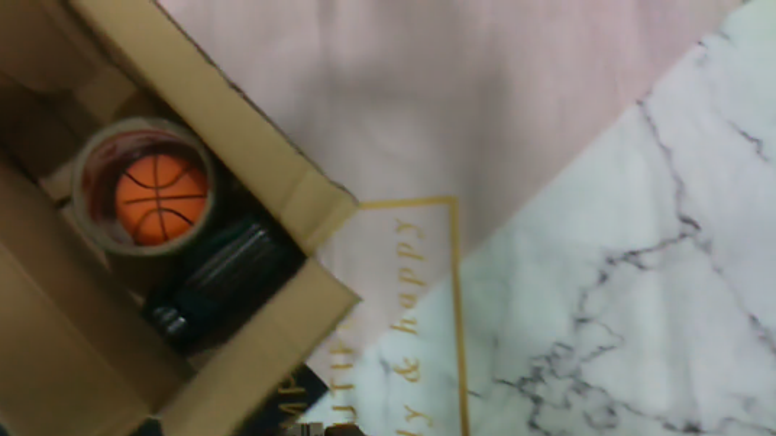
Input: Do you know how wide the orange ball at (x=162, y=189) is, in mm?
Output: 53mm
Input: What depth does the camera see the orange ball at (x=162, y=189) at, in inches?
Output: 15.2in
